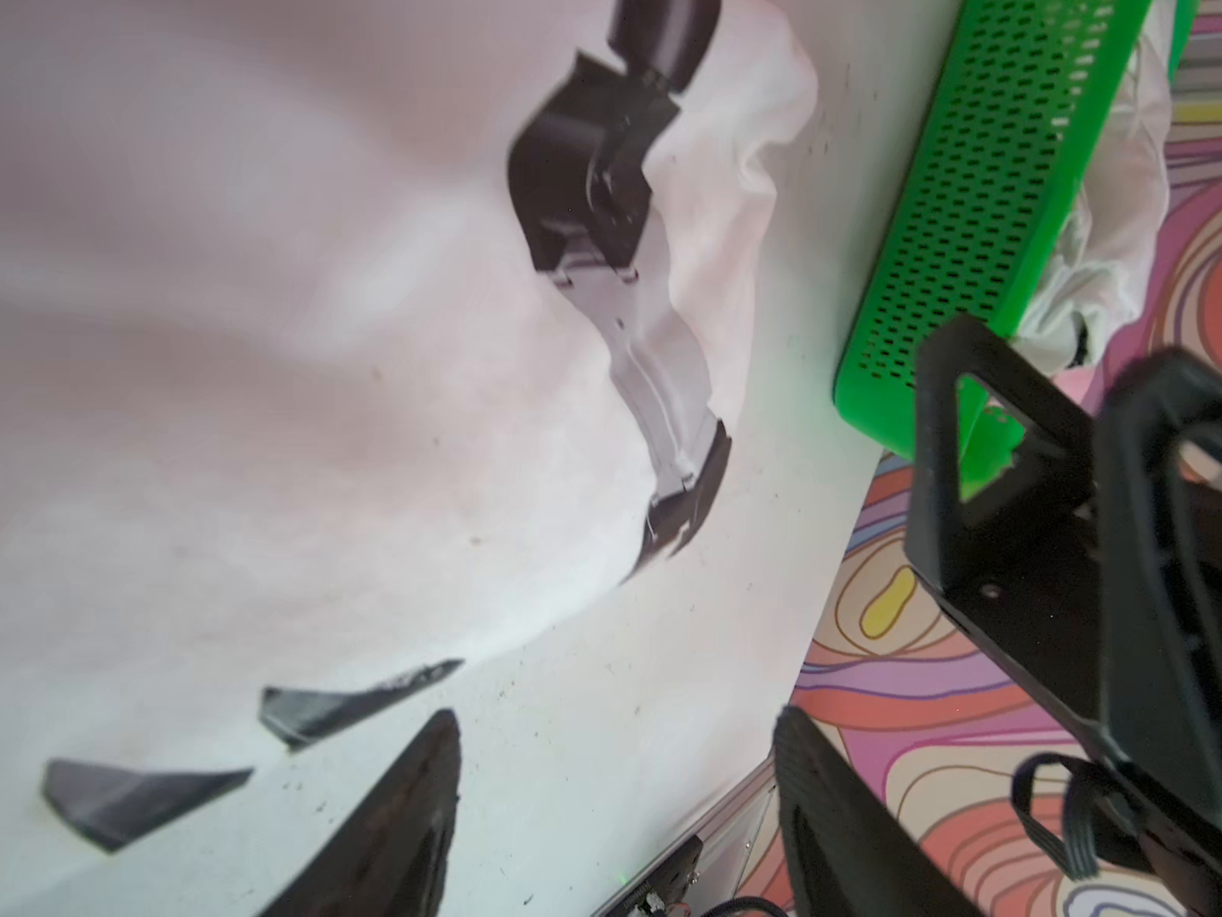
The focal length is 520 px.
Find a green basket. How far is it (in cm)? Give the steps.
Location: (1044, 45)
Opposite edges: (906, 180), (1059, 233)
Size in the image = sqrt((1059 - 906)^2 + (233 - 180)^2) = 162 px
True size: about 9.8 cm
Depth = focal length * true size / size in the image = 520 * 9.8 / 162 = 31.5 cm
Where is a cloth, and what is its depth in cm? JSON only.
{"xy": [1086, 303], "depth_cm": 28.7}
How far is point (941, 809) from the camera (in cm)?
54.9
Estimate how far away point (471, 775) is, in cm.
23.6
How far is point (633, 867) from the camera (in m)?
0.42
